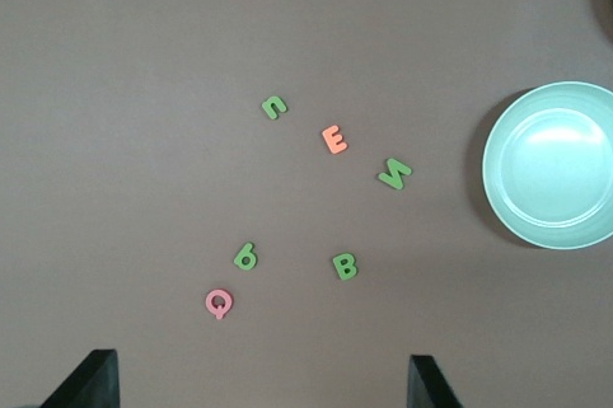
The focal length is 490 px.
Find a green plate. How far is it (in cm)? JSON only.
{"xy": [570, 164], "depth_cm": 59.9}
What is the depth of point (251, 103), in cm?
61.1
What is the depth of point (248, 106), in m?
0.61
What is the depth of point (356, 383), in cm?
63.4
